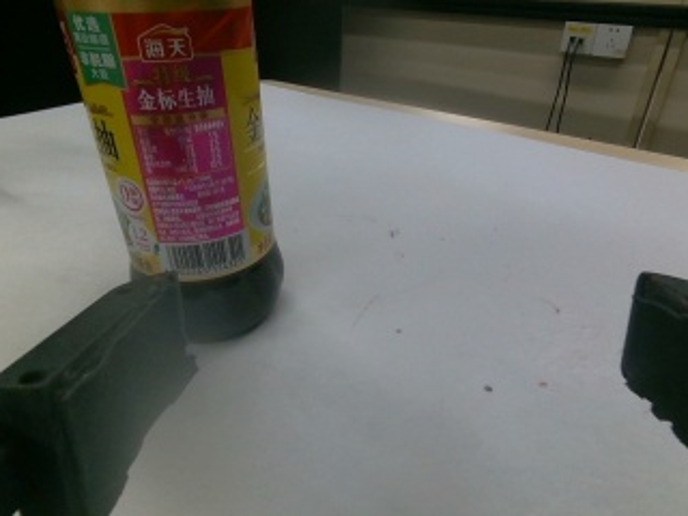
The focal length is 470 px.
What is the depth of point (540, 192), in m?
0.343
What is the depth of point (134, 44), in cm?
13.8
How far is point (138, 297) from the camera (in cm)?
7.4
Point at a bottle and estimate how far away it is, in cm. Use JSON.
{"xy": [188, 162], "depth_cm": 16.0}
